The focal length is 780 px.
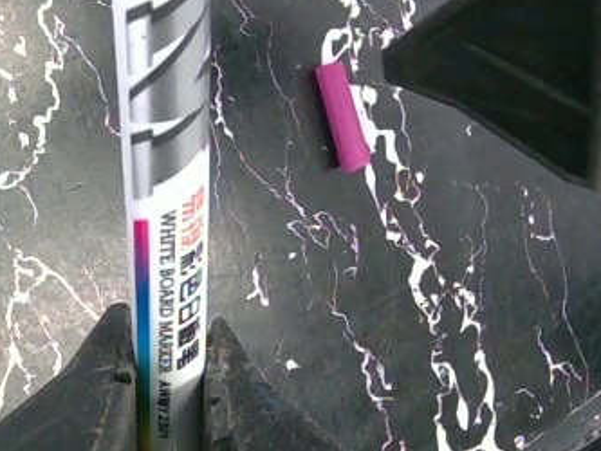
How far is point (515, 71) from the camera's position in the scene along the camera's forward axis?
21.7 centimetres

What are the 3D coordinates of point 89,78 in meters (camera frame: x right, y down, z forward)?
(-0.071, -0.049, 0.254)

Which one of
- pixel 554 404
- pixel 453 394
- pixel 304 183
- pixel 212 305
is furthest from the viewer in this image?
pixel 554 404

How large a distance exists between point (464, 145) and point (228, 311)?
136 millimetres

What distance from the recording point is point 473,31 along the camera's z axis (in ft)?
0.712

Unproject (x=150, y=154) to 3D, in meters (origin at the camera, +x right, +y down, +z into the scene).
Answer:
(-0.017, -0.008, 0.084)

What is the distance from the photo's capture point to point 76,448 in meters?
0.079

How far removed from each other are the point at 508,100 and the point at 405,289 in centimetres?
13.1

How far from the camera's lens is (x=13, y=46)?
239mm

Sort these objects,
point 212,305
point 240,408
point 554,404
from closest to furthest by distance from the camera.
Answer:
point 240,408
point 212,305
point 554,404

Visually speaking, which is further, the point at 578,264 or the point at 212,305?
the point at 578,264

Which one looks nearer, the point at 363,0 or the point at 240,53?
the point at 240,53

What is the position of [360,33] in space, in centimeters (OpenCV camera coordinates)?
(2.3, -7.7, 32.1)

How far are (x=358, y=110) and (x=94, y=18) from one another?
116 millimetres

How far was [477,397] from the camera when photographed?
370 mm

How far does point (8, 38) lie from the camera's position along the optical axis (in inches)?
9.37

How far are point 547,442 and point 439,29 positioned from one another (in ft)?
0.831

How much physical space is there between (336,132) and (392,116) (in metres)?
0.036

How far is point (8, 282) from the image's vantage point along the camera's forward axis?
9.52 inches

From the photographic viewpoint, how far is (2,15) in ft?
0.776

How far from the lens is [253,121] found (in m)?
0.293

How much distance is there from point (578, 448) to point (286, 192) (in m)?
0.222

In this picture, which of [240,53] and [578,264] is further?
[578,264]
